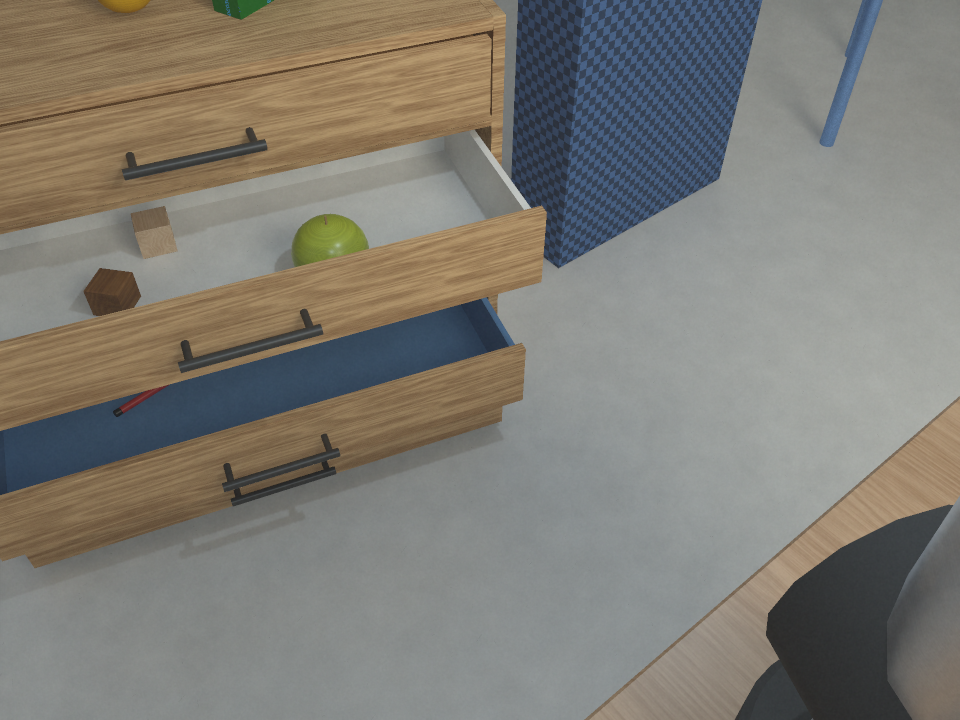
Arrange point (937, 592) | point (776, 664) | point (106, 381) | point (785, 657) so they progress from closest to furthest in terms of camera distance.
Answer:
point (937, 592) < point (785, 657) < point (776, 664) < point (106, 381)

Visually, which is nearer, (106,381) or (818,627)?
(818,627)

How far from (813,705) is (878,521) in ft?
0.666

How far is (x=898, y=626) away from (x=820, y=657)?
1.46 inches

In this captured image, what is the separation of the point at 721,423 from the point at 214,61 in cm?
84.7

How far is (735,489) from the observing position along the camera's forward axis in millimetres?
1241

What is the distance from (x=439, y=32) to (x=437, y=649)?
69.8 centimetres

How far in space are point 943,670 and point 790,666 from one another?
8.2 centimetres

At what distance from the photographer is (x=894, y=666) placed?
0.964ft

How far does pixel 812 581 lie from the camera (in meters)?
0.327

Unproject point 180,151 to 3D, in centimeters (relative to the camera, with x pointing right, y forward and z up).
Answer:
(-29.4, 88.8, 20.5)

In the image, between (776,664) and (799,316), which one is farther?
(799,316)

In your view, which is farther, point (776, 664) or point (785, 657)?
point (776, 664)

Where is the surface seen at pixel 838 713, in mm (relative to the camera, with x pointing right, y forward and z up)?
(125, 315, -123)

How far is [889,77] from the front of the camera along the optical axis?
1990mm

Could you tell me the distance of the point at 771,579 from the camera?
48.0 centimetres

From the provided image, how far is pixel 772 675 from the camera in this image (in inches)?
16.08

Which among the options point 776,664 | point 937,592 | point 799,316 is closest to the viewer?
point 937,592

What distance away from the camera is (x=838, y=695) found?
0.314 metres

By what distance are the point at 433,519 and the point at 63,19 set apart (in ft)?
2.376

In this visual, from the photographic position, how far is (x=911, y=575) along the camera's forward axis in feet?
0.978

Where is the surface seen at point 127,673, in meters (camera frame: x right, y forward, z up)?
(-0.412, 1.058, -0.367)

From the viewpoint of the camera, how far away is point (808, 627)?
0.326m
